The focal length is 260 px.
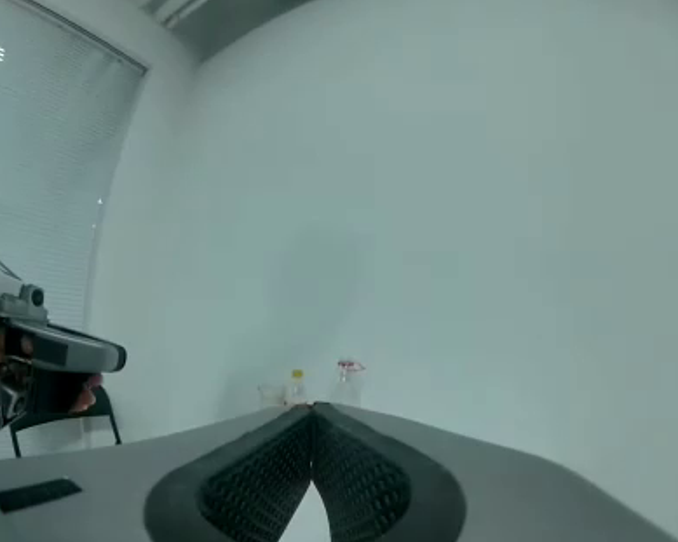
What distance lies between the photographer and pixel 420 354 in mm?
629

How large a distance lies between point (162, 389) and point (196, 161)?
3.636 ft

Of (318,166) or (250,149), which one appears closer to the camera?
(318,166)

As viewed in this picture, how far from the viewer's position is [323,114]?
0.865m

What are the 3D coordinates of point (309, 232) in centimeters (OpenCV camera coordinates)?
(-9.2, -12.0, 81.0)

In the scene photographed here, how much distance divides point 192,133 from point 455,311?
58.67 inches

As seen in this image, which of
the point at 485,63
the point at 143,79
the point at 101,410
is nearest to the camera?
the point at 485,63

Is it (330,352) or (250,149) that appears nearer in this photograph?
(330,352)

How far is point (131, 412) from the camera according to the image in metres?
1.055

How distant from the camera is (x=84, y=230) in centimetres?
90.1

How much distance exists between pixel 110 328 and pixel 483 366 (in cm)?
150.5

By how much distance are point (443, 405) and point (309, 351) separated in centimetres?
39.1

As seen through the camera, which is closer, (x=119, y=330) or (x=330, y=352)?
(x=330, y=352)

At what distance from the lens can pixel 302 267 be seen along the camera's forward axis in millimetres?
800

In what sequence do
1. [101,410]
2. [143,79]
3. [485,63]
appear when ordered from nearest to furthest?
[485,63] < [101,410] < [143,79]

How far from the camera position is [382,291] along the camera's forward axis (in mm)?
692

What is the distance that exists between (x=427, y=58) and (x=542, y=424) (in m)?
1.108

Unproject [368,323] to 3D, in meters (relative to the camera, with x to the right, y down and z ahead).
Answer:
(0.080, 0.139, 0.693)

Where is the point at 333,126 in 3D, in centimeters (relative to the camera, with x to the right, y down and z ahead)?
(-1.3, -49.6, 83.8)

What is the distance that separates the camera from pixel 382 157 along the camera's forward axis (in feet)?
2.459

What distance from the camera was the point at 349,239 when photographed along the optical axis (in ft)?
2.471

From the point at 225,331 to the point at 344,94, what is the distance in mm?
954

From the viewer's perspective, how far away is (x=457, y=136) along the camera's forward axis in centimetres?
66.5
